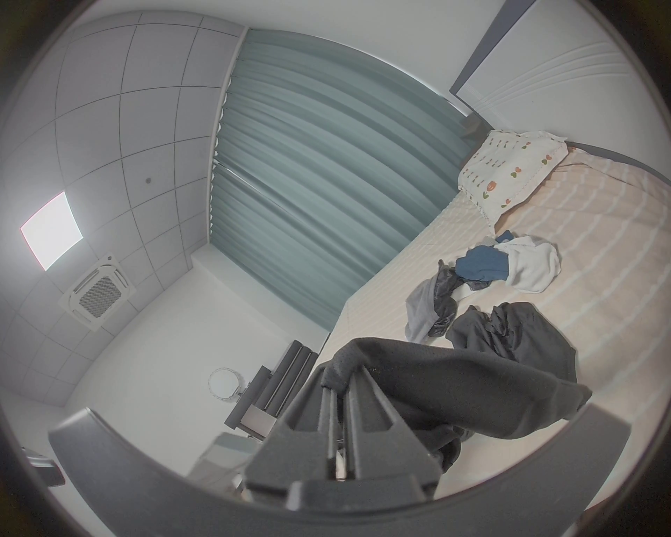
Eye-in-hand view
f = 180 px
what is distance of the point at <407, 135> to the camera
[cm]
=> 114.3
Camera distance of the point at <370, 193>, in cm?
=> 153.2
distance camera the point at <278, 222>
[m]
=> 2.129
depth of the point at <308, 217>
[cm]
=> 191.9
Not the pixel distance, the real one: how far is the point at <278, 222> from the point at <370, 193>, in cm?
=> 118.2
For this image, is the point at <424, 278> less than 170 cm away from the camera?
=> yes
